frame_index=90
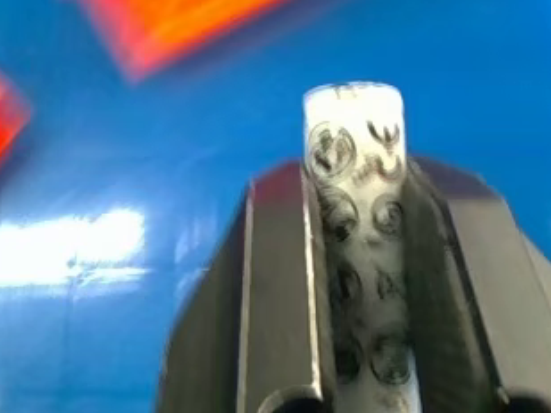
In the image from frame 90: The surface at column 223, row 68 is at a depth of 17.2 cm.
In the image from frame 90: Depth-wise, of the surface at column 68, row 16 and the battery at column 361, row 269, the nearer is the battery at column 361, row 269.
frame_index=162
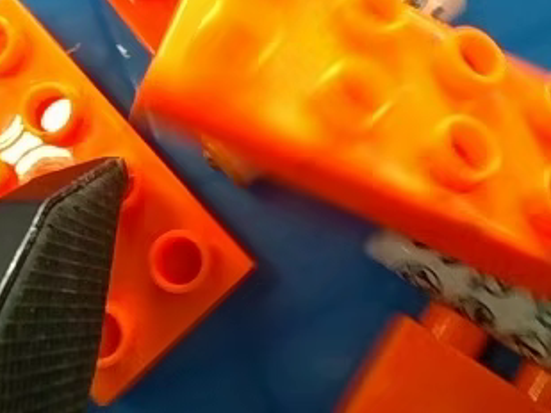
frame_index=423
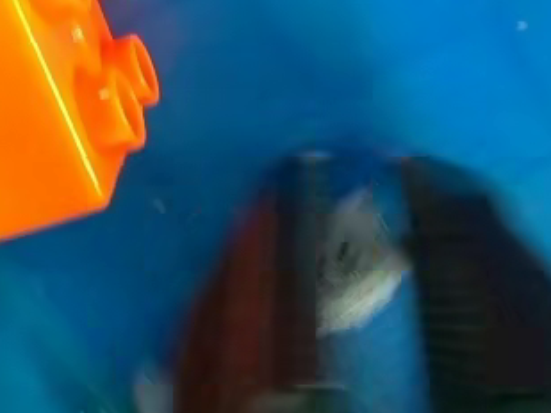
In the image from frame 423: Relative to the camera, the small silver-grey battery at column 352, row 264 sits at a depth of 9.8 cm.
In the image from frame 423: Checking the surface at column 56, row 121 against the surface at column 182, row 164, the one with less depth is the surface at column 56, row 121.
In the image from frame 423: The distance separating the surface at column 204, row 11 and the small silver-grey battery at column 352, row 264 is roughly 3.9 cm.
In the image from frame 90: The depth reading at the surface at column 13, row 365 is 15.5 cm.
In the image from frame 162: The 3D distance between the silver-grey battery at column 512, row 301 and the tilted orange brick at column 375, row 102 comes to 3.8 cm.
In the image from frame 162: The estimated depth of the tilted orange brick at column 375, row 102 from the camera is 8.5 cm.
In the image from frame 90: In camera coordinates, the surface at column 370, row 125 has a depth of 9.4 cm.
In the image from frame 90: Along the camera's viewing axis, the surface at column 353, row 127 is 9.4 cm out.
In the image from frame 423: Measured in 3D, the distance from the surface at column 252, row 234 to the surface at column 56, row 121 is 2.5 cm.
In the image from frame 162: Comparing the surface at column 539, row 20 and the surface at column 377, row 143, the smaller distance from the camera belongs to the surface at column 377, row 143.
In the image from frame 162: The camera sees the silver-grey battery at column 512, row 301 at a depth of 10.3 cm.
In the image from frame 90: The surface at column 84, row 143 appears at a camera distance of 16.8 cm.
